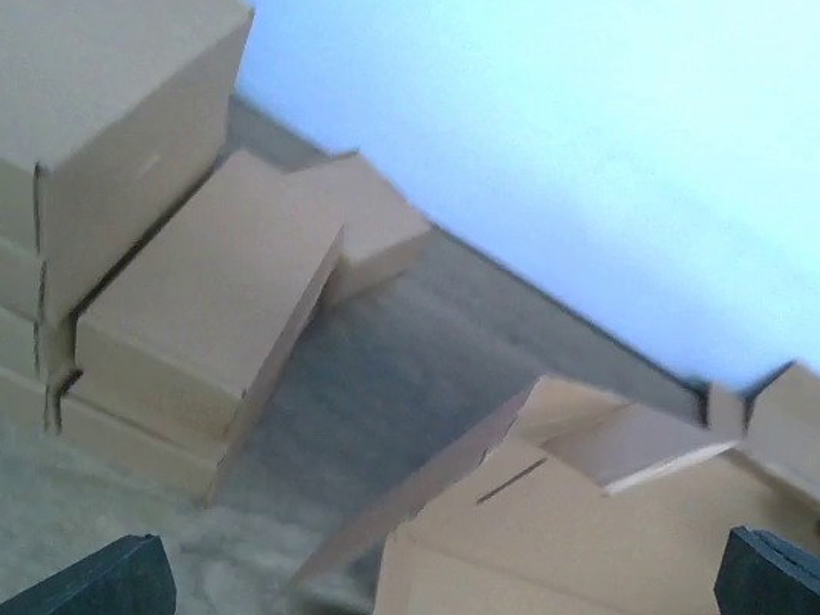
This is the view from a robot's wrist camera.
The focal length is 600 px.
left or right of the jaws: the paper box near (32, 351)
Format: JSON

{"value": "left"}

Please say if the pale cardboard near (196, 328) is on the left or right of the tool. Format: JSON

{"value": "left"}

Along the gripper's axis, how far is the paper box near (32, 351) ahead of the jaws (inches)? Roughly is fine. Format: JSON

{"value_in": 8}

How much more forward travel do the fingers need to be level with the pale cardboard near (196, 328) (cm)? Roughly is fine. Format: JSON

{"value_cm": 23}

